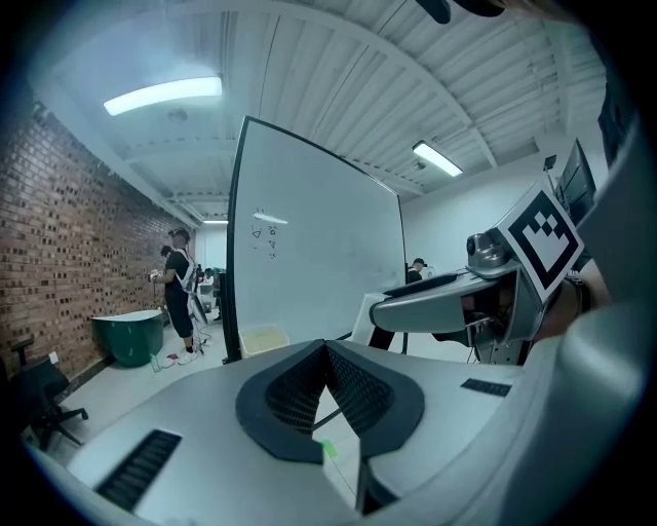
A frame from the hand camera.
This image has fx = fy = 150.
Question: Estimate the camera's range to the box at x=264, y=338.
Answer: 1.3 feet

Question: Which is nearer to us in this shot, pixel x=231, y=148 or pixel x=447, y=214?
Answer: pixel x=231, y=148

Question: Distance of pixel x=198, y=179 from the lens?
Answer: 7.8 feet

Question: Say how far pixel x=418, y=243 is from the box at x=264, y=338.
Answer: 13.5 feet

